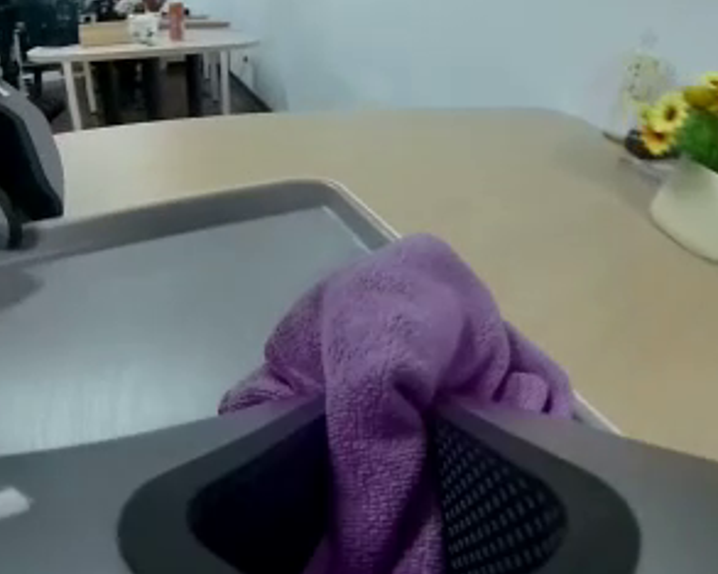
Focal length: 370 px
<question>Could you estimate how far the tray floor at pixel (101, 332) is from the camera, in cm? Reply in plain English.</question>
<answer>Relative to the camera, the tray floor at pixel (101, 332) sits at a depth of 15.0 centimetres.</answer>
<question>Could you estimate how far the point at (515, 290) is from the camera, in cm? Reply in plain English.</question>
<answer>Relative to the camera, the point at (515, 290) sits at a depth of 21.6 centimetres.</answer>
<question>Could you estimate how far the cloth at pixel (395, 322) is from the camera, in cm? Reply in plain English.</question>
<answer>Relative to the camera, the cloth at pixel (395, 322) sits at a depth of 10.7 centimetres.</answer>
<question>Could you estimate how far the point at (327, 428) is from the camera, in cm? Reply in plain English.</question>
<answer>Relative to the camera, the point at (327, 428) sits at a depth of 10.1 centimetres.</answer>
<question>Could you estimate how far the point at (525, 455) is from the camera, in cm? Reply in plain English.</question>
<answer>Relative to the camera, the point at (525, 455) sits at a depth of 7.2 centimetres.</answer>
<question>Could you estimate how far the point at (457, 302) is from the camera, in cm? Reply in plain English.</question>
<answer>Relative to the camera, the point at (457, 302) sits at a depth of 11.7 centimetres.</answer>
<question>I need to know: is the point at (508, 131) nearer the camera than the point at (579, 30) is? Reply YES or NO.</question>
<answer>YES</answer>
